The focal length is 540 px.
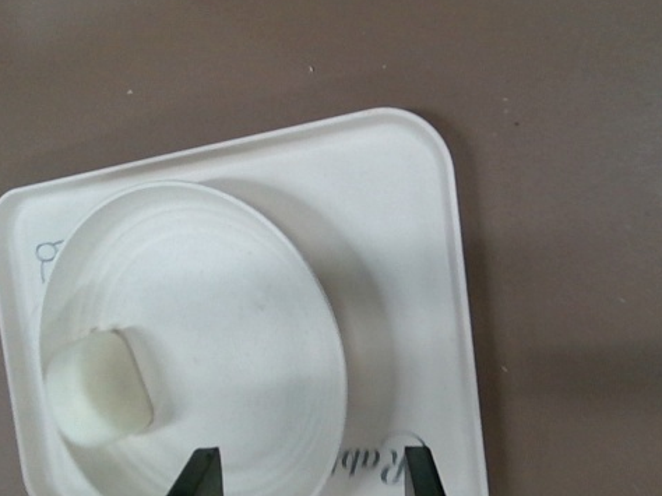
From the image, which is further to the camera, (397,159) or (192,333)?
(192,333)

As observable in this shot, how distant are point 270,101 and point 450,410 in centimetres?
18.2

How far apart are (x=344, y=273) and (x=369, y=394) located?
0.063 meters

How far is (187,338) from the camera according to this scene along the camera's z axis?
0.310 m

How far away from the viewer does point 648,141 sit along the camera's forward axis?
0.721 ft

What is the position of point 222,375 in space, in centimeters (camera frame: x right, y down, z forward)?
(-6.1, 7.1, 30.2)

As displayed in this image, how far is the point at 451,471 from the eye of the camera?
256 millimetres

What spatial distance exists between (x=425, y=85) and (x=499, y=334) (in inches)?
4.78

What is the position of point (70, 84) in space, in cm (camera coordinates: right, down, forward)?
(-16.1, -10.1, 34.3)

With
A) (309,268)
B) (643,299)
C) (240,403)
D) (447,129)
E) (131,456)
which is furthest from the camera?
(131,456)

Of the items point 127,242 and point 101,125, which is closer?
point 127,242

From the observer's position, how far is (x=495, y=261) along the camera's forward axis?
0.810 ft

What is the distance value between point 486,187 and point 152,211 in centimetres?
18.0

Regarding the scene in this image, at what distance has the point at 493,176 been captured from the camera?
0.245 meters

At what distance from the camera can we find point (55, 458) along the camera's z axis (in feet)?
1.189

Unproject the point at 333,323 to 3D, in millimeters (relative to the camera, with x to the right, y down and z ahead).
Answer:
(1, 38, 272)

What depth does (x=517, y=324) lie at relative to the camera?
0.801 ft

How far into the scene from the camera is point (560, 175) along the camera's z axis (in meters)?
0.234

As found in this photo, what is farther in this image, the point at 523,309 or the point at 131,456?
the point at 131,456

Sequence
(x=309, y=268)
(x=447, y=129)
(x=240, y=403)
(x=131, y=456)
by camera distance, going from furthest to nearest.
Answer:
(x=131, y=456)
(x=240, y=403)
(x=309, y=268)
(x=447, y=129)

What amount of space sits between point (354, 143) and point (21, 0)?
0.817 ft

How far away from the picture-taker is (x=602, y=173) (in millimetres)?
227
